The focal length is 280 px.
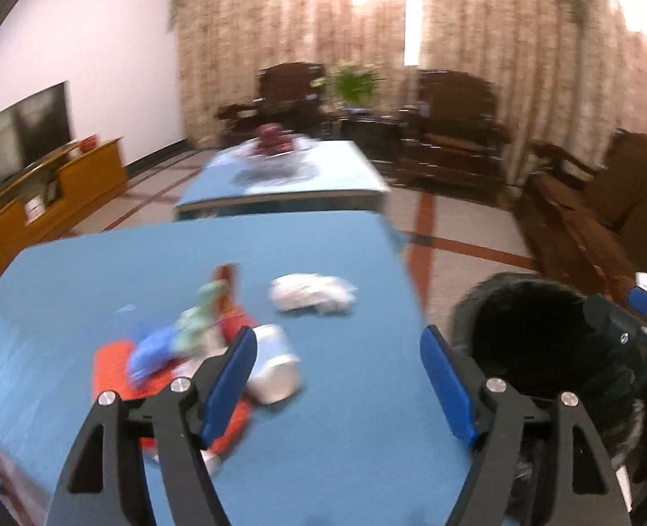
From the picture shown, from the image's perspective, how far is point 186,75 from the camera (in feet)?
9.27

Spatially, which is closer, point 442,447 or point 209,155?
point 442,447

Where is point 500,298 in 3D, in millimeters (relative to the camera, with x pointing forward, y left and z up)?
(349, -261, -53)

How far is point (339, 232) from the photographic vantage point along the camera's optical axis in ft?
1.72

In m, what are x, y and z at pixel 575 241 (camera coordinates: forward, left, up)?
(0.793, -1.038, 0.089)

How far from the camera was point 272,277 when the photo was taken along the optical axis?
425 millimetres

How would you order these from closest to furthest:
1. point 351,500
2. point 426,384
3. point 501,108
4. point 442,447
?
point 351,500 → point 442,447 → point 426,384 → point 501,108

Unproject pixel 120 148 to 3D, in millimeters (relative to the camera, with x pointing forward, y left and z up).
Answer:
(2170, 2178, 1194)

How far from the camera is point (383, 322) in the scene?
34.8cm

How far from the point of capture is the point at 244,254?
475 millimetres

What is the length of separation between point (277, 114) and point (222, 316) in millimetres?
2551

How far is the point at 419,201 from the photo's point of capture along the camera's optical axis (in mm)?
1791

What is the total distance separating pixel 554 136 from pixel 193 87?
4.35m

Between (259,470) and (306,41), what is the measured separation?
10.419 feet

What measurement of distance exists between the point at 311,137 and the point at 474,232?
1649 mm

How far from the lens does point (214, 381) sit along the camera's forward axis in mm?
78

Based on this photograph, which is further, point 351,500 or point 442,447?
point 442,447

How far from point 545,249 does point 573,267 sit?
31.7cm

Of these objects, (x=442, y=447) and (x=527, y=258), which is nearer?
(x=442, y=447)

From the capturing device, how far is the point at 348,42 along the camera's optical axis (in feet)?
6.83

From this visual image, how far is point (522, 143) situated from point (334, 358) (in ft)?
9.34

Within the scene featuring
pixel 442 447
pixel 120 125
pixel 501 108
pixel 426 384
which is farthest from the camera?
pixel 120 125

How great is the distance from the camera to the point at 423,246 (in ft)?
4.46
